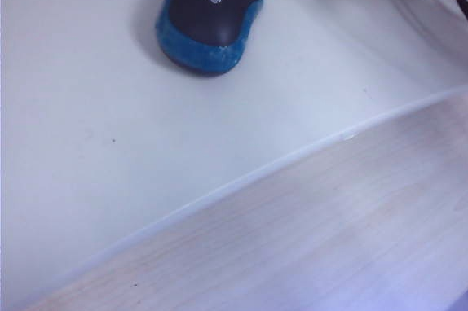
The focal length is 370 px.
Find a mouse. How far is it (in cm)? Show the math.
Pixel: (204, 24)
Opposite edges: (156, 30), (249, 30)
Apparent span = 249 - 156 = 93 px
Real span: about 5.7 cm
Depth = focal length * real span / apparent span = 370 * 5.7 / 93 = 22.7 cm
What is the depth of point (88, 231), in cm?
18.2
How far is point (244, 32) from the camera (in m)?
0.233
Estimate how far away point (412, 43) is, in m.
0.328
